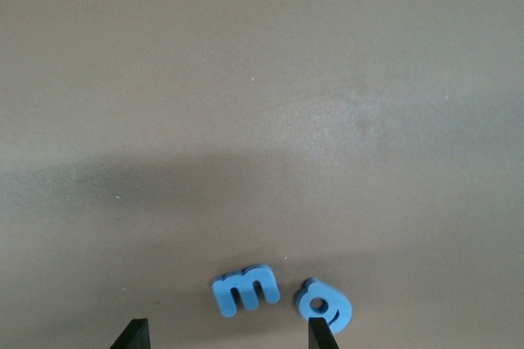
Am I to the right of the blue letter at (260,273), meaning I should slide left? No.
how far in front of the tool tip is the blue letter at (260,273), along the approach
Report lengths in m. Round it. 0.04 m from the fingertips.
